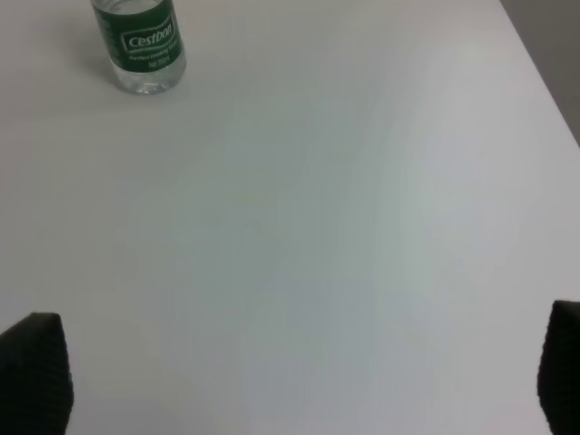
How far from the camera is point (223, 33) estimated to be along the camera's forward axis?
533 mm

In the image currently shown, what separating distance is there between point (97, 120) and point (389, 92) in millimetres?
230

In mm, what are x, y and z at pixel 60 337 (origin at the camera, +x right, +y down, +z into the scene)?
(-43, 23, 117)

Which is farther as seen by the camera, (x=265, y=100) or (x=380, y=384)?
(x=265, y=100)

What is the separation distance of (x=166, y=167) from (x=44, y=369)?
338mm

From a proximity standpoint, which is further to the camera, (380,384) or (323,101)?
(323,101)

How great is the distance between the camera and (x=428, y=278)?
39.6cm

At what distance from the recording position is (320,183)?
439mm

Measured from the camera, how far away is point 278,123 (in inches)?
18.59

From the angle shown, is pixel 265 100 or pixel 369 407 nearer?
pixel 369 407

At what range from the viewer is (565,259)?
41.1 cm

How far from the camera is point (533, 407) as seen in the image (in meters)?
0.348

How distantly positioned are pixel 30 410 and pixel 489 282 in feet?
1.112

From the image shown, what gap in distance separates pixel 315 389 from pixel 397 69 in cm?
29.1

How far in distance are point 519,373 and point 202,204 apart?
22.5 centimetres

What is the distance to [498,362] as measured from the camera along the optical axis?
364 mm

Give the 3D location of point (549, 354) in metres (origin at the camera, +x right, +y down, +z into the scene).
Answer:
(0.049, 0.026, 0.119)

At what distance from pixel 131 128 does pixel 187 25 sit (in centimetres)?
13.0

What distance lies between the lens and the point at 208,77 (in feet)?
1.635

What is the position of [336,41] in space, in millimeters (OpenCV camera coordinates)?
(41, -153, 536)

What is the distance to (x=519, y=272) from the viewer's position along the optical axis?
1.322ft
